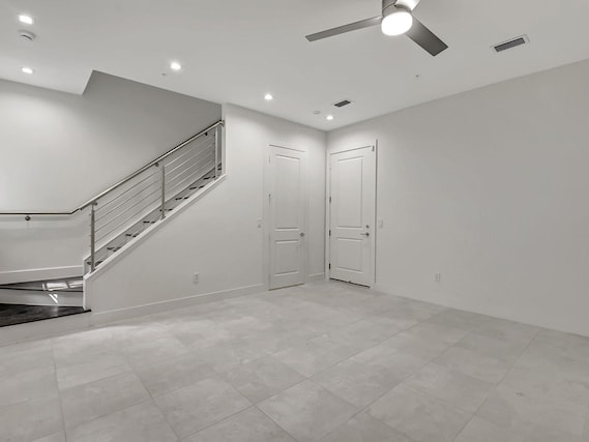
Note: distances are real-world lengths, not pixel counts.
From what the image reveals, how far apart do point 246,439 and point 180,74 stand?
3.76 m

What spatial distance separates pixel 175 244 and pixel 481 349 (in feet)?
12.5

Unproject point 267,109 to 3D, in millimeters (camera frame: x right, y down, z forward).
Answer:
(-438, -1813, 4915)

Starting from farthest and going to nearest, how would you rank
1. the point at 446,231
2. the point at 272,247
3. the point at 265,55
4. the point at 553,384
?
1. the point at 272,247
2. the point at 446,231
3. the point at 265,55
4. the point at 553,384

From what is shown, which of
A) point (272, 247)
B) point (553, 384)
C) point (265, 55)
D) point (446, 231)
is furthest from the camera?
point (272, 247)

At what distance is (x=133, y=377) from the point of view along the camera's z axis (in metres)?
2.40

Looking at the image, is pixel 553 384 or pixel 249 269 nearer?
pixel 553 384

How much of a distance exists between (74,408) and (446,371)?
2.81 metres

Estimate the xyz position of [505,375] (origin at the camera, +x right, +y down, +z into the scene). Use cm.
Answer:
(173, 126, 252)

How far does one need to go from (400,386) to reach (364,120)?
439 cm

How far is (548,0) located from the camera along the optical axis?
7.84 ft

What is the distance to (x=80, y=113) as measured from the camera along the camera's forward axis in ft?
14.3

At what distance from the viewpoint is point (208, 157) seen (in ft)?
18.0

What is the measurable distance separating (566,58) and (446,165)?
1634mm

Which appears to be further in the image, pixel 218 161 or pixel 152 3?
pixel 218 161

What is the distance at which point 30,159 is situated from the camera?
4030 millimetres

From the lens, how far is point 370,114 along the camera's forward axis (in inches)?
202

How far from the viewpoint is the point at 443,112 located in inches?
175

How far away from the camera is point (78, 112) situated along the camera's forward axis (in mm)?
4334

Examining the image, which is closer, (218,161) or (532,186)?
(532,186)

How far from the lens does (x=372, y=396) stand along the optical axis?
7.17 feet

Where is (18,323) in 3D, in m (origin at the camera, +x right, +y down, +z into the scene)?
(-2.80, 1.04, 3.03)

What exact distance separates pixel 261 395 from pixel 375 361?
1.09 metres
